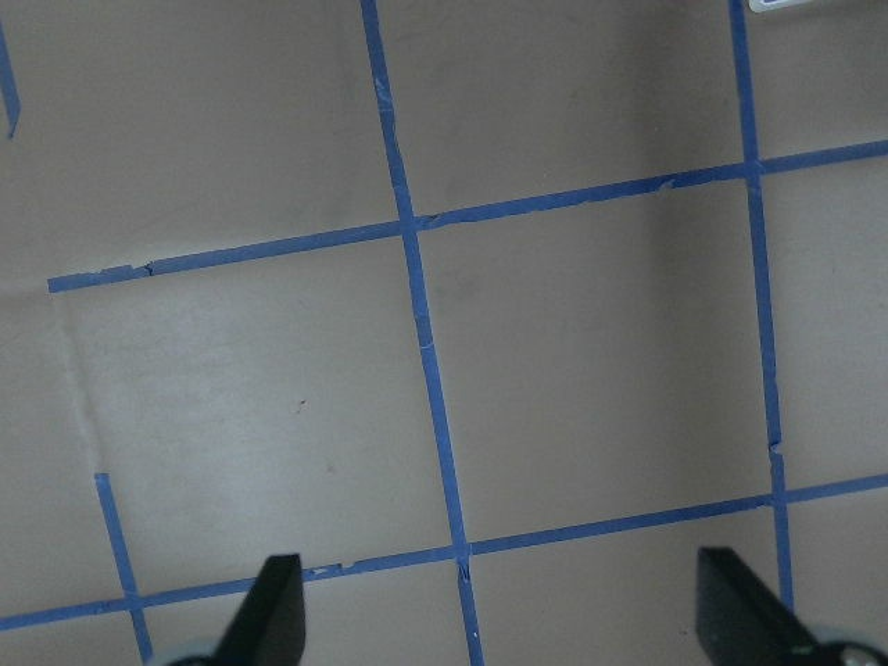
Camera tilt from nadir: 9 degrees
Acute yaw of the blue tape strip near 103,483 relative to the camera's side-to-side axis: 81 degrees
